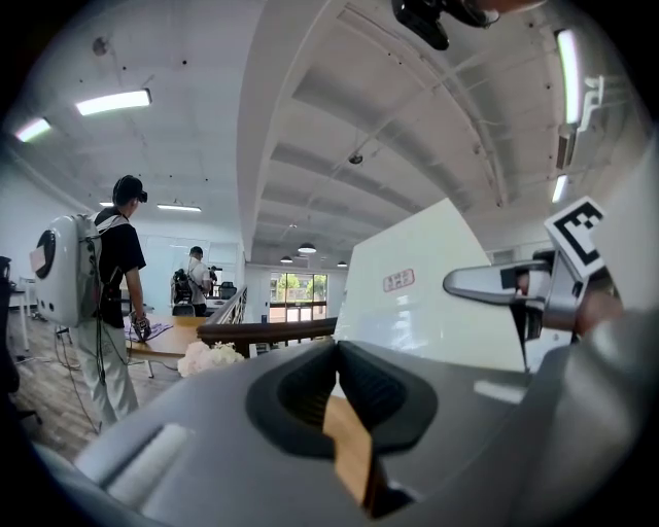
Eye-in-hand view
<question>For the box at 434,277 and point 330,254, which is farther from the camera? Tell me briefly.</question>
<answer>Measured from the camera, the farther of the box at 434,277 and point 330,254 is point 330,254.</answer>
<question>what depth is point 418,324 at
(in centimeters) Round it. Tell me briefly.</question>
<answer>Point 418,324 lies at roughly 18 centimeters from the camera.</answer>
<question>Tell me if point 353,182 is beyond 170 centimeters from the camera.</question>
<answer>yes</answer>
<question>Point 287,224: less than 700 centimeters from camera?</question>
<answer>yes</answer>
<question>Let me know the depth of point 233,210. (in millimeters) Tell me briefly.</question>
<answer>The camera is separated from point 233,210 by 4121 millimeters.</answer>
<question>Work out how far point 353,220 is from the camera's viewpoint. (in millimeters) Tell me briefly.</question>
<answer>The distance between the lens and point 353,220 is 5247 millimeters.</answer>
